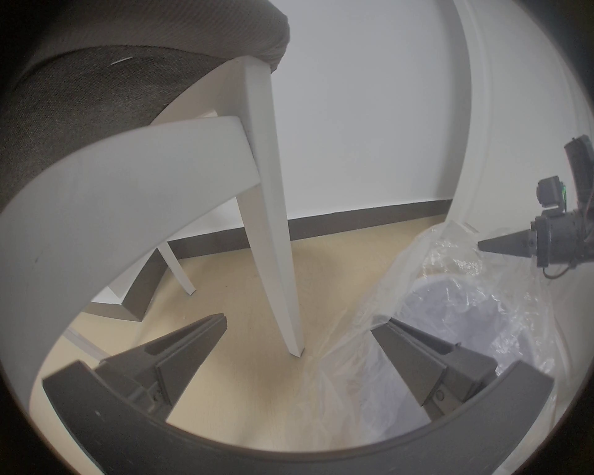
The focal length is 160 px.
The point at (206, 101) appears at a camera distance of 6.6 centimetres.
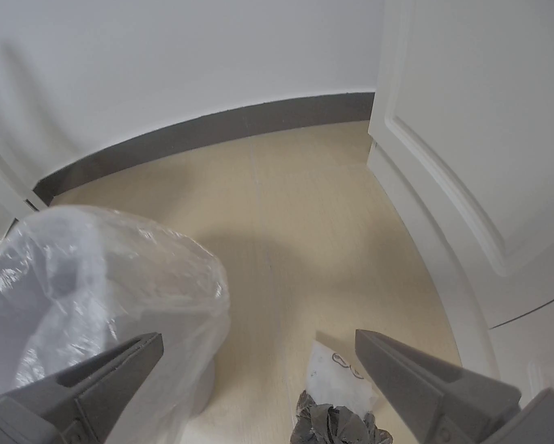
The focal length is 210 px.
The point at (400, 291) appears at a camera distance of 30.1 centimetres.
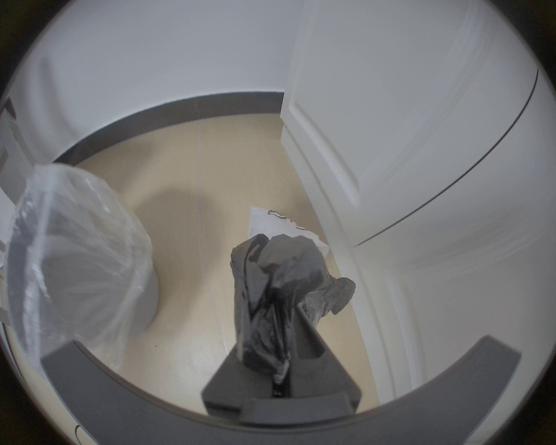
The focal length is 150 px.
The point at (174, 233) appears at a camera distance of 28.4 centimetres.
